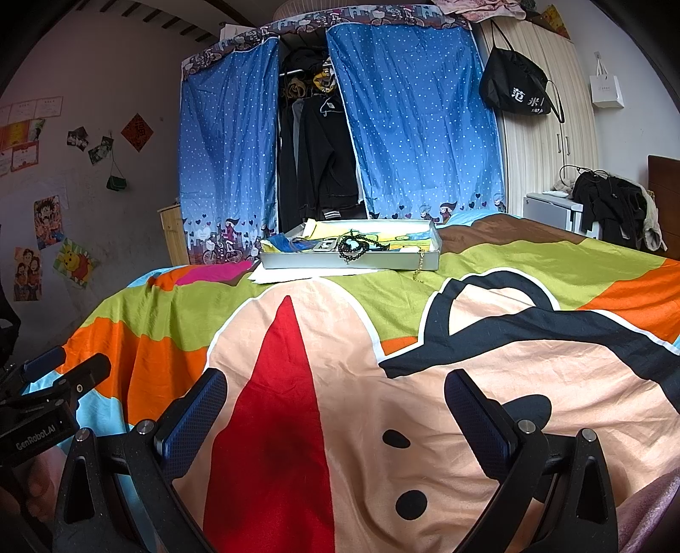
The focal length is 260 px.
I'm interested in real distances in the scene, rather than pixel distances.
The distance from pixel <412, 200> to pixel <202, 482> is 115.2 cm.
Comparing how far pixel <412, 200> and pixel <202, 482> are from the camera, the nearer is pixel <202, 482>.
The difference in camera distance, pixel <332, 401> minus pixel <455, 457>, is 12.2 cm.
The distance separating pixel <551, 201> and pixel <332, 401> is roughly 106.9 cm.
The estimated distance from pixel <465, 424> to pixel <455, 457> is 15.7 cm.
